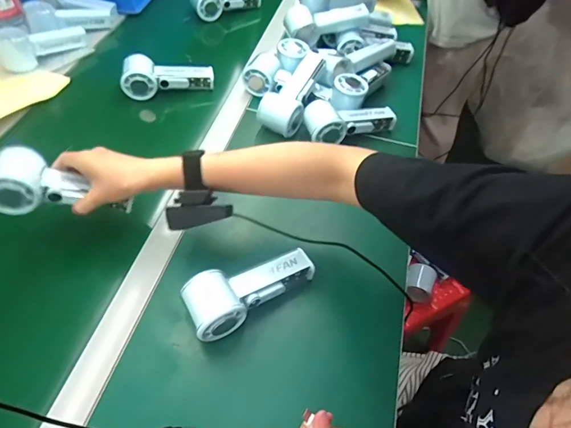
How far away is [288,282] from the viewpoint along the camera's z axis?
18.80 inches

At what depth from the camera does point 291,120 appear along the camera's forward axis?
0.64 m

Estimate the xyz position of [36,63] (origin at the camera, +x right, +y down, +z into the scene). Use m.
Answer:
(-0.469, -0.284, 0.749)

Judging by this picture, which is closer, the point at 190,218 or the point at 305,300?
the point at 190,218

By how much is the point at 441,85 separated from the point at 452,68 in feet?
0.17

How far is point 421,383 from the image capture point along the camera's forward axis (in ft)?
1.82

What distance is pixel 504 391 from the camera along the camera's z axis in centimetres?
29.3

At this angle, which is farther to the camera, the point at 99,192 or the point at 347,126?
the point at 347,126

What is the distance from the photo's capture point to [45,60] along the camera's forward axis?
75.5 centimetres

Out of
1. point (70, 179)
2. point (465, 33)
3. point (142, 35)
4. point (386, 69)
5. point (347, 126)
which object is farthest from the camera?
point (465, 33)

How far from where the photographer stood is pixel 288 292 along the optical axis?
1.577 ft

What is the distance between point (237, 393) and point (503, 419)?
267 millimetres

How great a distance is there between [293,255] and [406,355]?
1.118 feet

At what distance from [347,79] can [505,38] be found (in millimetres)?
698

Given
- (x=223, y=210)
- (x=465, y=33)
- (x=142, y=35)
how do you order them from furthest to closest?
(x=465, y=33), (x=142, y=35), (x=223, y=210)

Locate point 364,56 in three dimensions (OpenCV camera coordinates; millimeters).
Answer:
(149, -299, 751)

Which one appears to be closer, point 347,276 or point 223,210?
point 223,210

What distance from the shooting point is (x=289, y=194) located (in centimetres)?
44.8

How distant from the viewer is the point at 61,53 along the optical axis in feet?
2.50

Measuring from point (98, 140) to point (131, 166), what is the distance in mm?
379

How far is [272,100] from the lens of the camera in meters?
0.64

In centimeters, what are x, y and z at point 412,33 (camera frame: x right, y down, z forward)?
(27.3, -38.9, 85.3)

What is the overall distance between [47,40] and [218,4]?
0.36m
